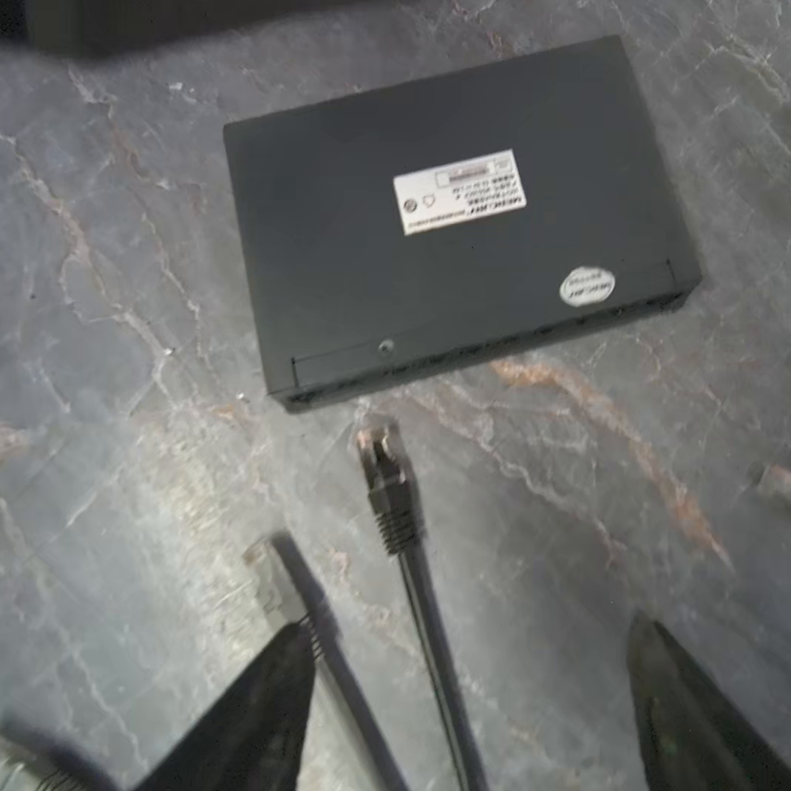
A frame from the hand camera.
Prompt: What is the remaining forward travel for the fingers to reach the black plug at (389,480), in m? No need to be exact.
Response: 0.08

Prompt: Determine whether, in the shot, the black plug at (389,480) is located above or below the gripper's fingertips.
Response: above

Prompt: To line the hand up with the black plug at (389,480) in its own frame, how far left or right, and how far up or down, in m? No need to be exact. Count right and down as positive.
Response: -0.03, 0.03

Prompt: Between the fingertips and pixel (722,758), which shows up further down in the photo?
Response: pixel (722,758)

